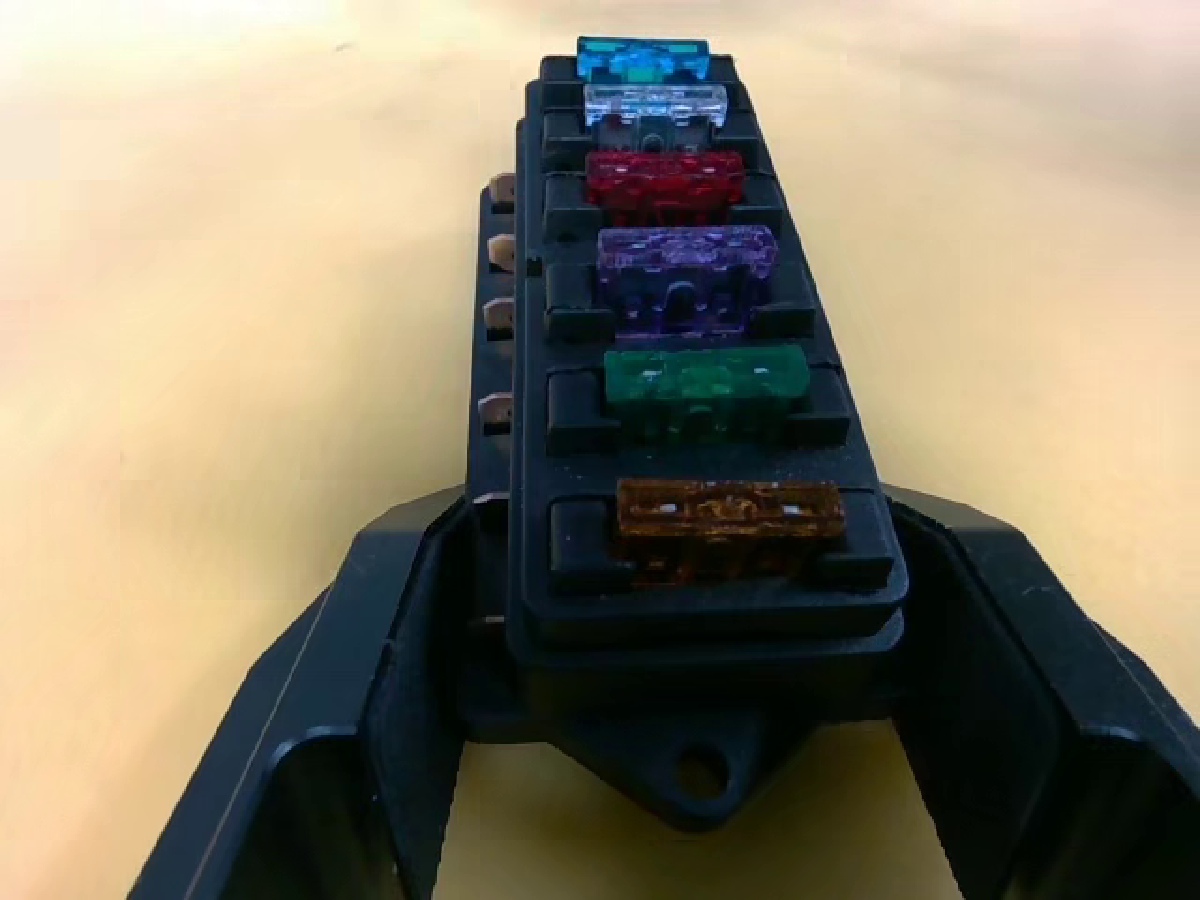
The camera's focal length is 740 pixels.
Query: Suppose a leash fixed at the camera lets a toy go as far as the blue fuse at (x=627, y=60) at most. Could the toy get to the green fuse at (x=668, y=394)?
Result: yes
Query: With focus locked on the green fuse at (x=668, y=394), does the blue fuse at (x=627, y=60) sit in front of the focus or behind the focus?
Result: behind the focus
